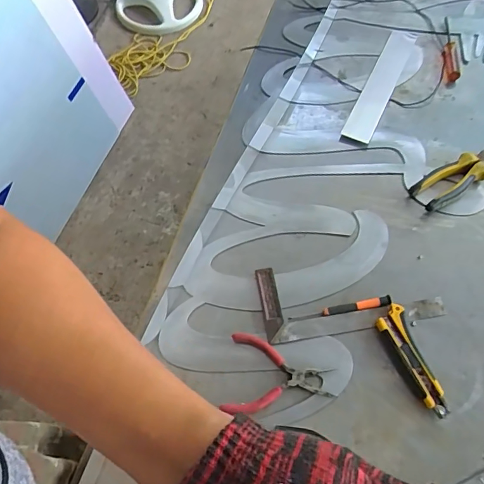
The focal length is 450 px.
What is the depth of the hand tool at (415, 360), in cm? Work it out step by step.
Edge pixels: (388, 305), (441, 417)
Actual size parallel to the image plane ≈ 16.4 cm
Size in pixels = √((441 − 388)² + (417 − 305)²) = 124 px
Depth = focal length × actual size ÷ size in pixels = 450 × 16.4 ÷ 124 = 59.5 cm
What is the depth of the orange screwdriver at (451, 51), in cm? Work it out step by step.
Edge pixels: (445, 17), (452, 85)
Actual size parallel to the image plane ≈ 13.7 cm
Size in pixels = √((452 − 445)² + (85 − 17)²) = 68 px
Depth = focal length × actual size ÷ size in pixels = 450 × 13.7 ÷ 68 = 90.7 cm
